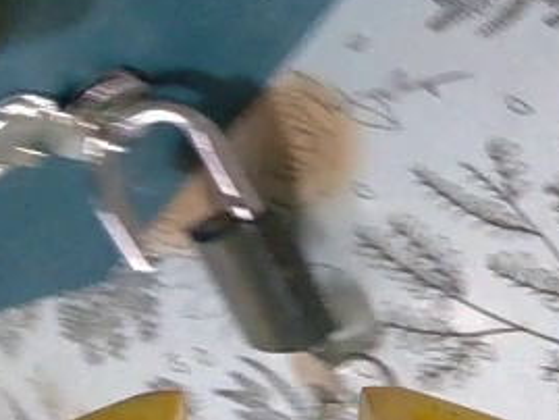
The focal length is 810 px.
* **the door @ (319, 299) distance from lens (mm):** no door in this image
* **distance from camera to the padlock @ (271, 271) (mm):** 161
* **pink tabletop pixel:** not found
